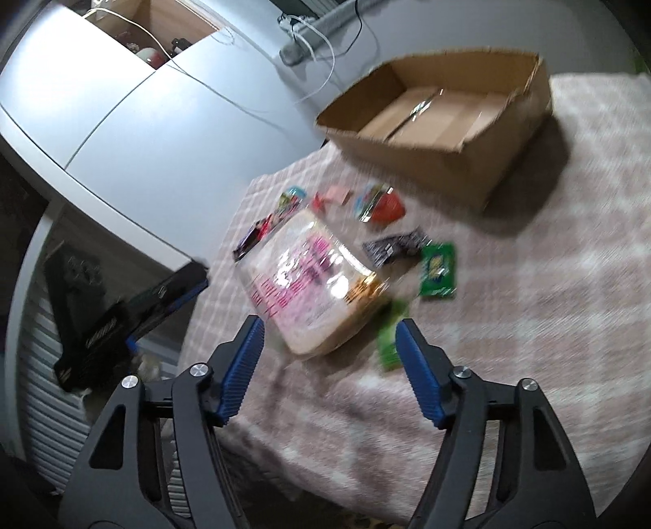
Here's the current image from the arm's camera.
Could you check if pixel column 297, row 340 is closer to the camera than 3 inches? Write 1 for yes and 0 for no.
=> 0
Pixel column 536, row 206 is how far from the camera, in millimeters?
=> ~129 millimeters
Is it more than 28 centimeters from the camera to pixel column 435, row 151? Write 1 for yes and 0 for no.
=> 0
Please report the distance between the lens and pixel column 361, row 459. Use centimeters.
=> ~12.2 centimeters
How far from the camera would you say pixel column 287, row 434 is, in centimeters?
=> ~16.6 centimeters
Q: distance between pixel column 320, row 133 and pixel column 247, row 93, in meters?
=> ~0.279 meters
